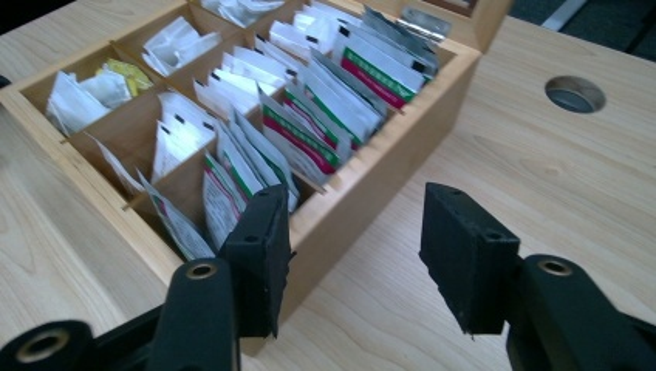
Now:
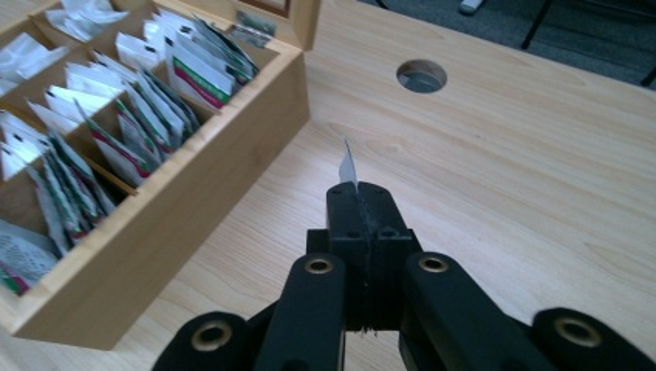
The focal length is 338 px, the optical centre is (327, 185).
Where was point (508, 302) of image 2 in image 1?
out of view
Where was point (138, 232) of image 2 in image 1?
[319, 234]
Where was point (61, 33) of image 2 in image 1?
[218, 18]
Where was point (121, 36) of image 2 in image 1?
[278, 25]
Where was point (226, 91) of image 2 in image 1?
[412, 89]
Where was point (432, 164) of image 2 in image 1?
[602, 194]
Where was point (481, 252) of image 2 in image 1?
out of view
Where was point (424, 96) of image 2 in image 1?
[582, 117]
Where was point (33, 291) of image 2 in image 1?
hidden
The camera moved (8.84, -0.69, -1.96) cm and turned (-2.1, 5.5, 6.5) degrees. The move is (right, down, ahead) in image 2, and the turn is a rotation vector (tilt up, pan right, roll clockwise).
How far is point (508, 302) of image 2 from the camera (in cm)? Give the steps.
Match in image 1: out of view, so can't triangulate
Depth by eye: about 22.4 cm
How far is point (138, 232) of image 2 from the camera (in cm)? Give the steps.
Match in image 1: (319, 234)
Lens distortion: small
Corrected for the turn = (319, 234) rotated by (2.1, -5.5, -6.5) degrees = (291, 224)
Shift in x = 291 - 138 = 153 px
Pixels from centre = 291 - 327 = -36 px
Depth = (focal length * move right - pixels from centre * move ahead) / shift = (338 * 8.84 - (-36) * (-1.96)) / 153 = (2987.92 - 70.56) / 153 = 2917.36 / 153 = 19.1 cm
